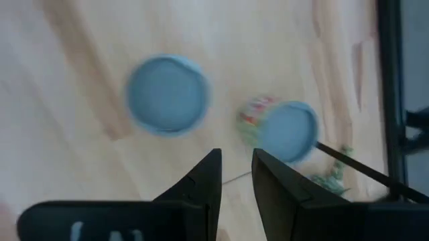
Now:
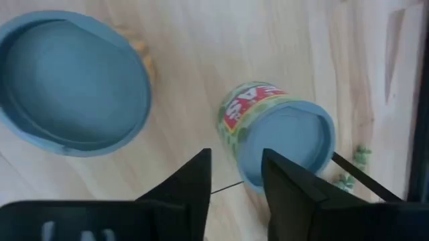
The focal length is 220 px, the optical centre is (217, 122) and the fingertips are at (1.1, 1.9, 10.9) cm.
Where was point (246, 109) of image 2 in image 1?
[260, 109]
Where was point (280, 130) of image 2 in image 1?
[283, 123]
